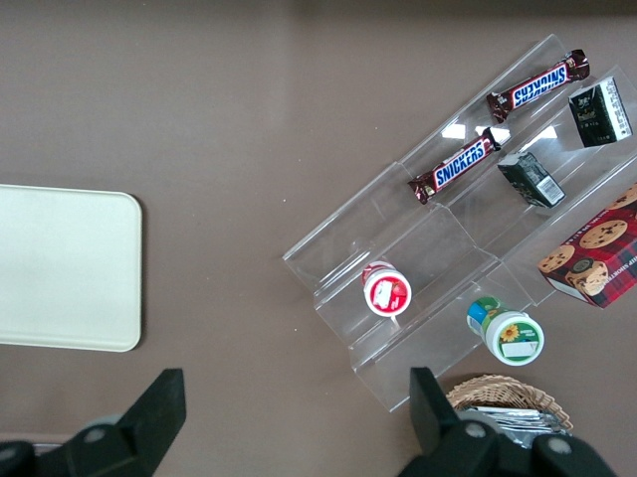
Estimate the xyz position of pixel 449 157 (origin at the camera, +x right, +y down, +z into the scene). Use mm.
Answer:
(166, -104, 527)

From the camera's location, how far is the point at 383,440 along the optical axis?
64.8 cm

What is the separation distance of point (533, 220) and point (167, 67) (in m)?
0.59

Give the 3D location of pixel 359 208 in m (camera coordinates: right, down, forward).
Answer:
(0.053, -0.042, 0.600)

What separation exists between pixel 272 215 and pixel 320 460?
0.41 metres

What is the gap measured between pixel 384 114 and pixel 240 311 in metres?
0.38

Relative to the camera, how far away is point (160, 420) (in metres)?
0.12

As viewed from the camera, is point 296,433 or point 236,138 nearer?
point 236,138

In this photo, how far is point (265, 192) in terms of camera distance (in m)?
0.60

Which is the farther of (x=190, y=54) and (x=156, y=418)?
(x=190, y=54)

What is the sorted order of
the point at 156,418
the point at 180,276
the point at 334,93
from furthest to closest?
the point at 180,276 → the point at 334,93 → the point at 156,418

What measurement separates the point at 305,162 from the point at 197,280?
9.93 inches

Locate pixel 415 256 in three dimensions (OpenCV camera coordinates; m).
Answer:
(0.139, 0.033, 0.605)

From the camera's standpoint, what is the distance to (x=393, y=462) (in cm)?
65.2

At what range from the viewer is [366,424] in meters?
0.65

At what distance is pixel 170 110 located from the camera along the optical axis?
1.955ft

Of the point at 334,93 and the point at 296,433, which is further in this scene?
the point at 296,433

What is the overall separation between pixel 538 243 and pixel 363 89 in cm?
32.7

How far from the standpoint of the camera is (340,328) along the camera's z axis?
1.975 feet

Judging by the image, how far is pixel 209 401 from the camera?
0.65 m

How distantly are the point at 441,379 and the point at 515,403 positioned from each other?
4.21 inches

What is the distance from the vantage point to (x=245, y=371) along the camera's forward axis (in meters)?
0.64

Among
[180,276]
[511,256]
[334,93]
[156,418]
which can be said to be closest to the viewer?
[156,418]
